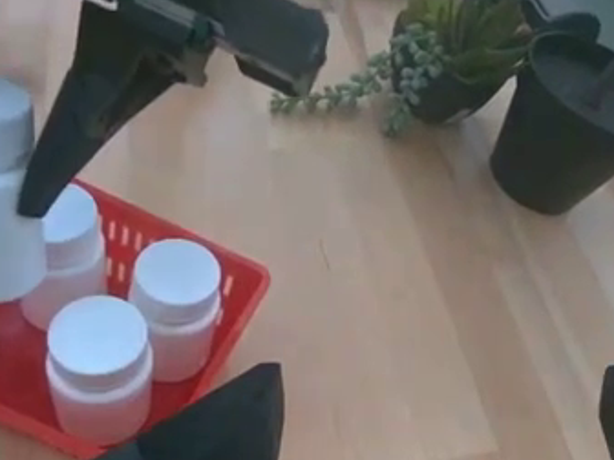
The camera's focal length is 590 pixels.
> Which way is the basket at (x=19, y=338) from the fingertips, left or right, and how far?
18.7cm left
